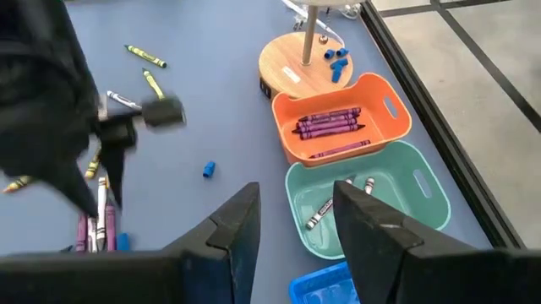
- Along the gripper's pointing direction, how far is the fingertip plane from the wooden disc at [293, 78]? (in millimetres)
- 306 mm.
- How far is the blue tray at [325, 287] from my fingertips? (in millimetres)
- 220 mm.
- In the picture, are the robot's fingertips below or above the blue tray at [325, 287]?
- Above.
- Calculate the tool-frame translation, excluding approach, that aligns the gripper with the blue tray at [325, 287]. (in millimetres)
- Right 48 mm, down 178 mm.
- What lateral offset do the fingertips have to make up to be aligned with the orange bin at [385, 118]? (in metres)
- Right 0.143 m.
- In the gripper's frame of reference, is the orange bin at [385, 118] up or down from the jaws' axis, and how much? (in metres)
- Down 0.032 m.
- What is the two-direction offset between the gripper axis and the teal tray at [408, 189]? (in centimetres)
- Right 15.3 cm, down 10.0 cm.
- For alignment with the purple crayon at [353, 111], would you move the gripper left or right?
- Right.
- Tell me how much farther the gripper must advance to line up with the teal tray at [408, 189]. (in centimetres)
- 18.9 cm.
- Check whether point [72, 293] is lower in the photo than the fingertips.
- Yes.
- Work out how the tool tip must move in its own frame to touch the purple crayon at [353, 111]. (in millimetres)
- Right 109 mm, down 29 mm, forward 290 mm.
